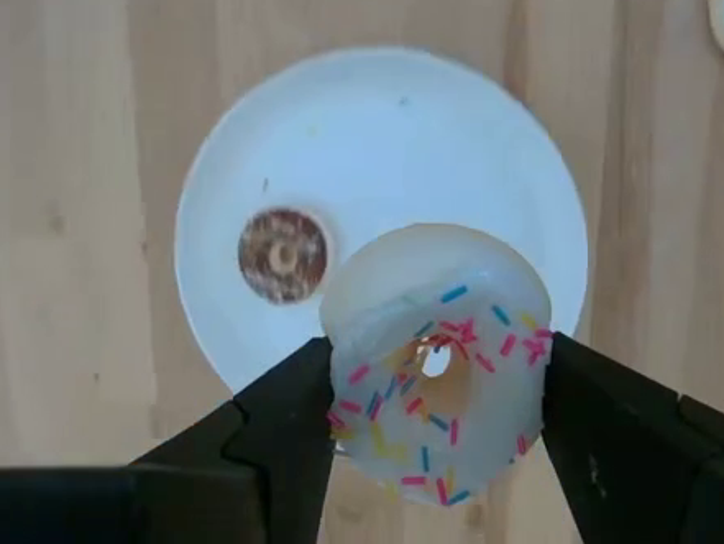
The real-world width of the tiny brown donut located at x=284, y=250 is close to 4.4 centimetres.
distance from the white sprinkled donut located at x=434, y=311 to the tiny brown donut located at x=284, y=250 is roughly 16.4 centimetres
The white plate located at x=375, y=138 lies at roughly 25.8 centimetres from the camera.
